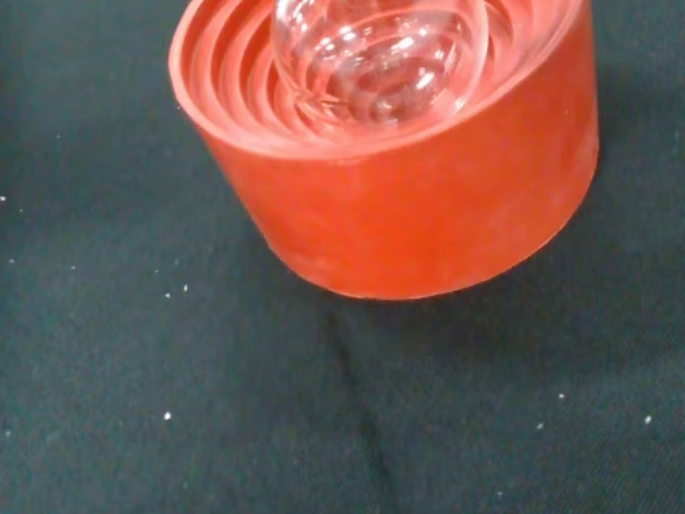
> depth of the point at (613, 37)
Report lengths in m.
0.22 m
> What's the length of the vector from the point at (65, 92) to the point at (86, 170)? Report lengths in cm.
4 cm
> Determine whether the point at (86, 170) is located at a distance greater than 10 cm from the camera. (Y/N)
Y
